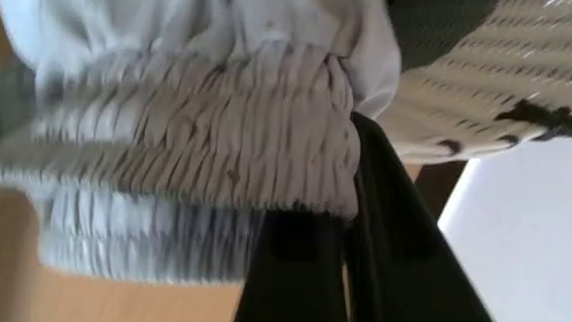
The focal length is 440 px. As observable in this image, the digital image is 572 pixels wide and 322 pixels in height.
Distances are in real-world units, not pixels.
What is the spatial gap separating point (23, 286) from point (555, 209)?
0.736 metres

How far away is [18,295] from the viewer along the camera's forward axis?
1.865 ft

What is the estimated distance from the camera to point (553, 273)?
24.09 inches

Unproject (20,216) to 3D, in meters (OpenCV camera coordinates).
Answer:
(-0.322, 0.067, 0.541)

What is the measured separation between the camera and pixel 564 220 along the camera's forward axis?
61.0 centimetres

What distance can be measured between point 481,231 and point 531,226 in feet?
0.277

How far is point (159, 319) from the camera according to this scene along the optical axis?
67.6cm

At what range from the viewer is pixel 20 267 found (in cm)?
55.9

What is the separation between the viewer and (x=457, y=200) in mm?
763

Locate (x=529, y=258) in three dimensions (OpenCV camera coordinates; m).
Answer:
(0.368, 0.147, 0.643)

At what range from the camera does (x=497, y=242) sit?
2.267 feet

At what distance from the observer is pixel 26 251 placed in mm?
556

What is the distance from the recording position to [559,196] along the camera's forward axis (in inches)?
24.31

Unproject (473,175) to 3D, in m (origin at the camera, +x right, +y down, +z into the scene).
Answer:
(0.328, 0.024, 0.748)
